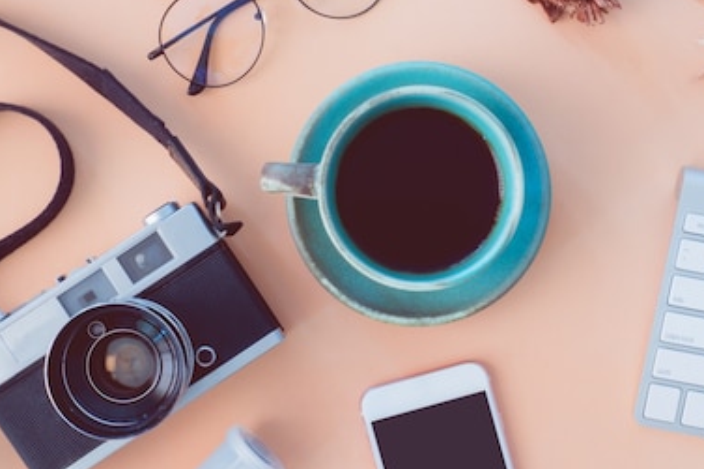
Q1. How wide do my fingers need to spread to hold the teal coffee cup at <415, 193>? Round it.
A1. Around 12 centimetres

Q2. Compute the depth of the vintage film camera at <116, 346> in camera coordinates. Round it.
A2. Around 73 centimetres

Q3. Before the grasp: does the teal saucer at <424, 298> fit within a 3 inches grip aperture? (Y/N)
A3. N

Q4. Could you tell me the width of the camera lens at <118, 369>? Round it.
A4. Around 6 centimetres

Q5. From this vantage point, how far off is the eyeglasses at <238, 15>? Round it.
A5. Around 76 centimetres

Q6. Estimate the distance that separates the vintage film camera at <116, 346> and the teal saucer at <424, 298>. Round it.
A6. Around 15 centimetres

